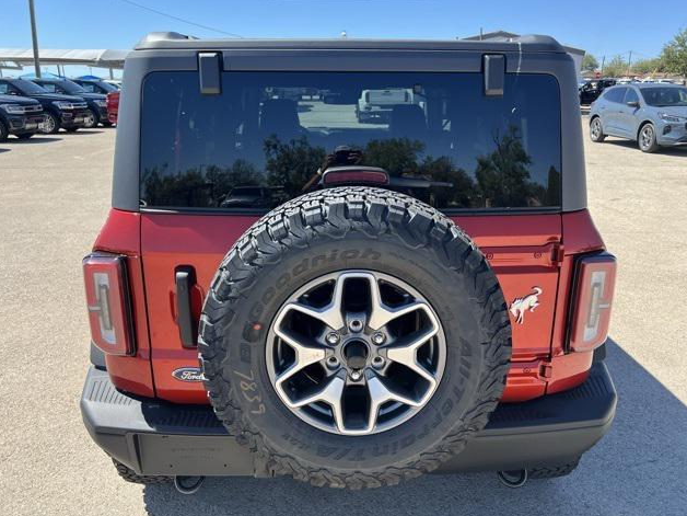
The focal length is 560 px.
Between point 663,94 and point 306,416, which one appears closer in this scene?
point 306,416

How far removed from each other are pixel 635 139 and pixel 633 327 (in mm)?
12533

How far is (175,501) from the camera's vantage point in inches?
101

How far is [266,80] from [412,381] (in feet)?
3.92

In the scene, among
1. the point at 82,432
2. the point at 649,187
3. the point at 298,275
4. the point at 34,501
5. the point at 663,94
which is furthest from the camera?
the point at 663,94

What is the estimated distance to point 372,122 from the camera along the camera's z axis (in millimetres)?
2155

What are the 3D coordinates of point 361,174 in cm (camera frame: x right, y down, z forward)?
(7, -31, 206)

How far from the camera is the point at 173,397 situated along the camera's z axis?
2189 mm

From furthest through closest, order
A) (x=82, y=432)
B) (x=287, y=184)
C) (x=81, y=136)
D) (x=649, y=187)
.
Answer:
(x=81, y=136)
(x=649, y=187)
(x=82, y=432)
(x=287, y=184)

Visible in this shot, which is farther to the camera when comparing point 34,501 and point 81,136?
point 81,136

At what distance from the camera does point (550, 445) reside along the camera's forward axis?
2.13 m

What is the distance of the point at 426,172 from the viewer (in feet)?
6.86

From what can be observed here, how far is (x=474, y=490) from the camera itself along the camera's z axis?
2641 mm

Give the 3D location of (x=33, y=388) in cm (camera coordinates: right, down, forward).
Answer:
(-192, 81, 346)

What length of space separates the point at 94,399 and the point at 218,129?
1.18 meters

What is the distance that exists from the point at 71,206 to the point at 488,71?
26.8ft

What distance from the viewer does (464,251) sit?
5.74 ft

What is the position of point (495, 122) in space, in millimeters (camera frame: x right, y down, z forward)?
(562, -503, 2066)

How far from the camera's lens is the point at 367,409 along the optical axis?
192 cm

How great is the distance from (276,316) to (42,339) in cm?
309

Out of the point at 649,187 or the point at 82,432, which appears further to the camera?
the point at 649,187

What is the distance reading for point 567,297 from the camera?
84.0 inches

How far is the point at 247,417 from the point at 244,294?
44 cm
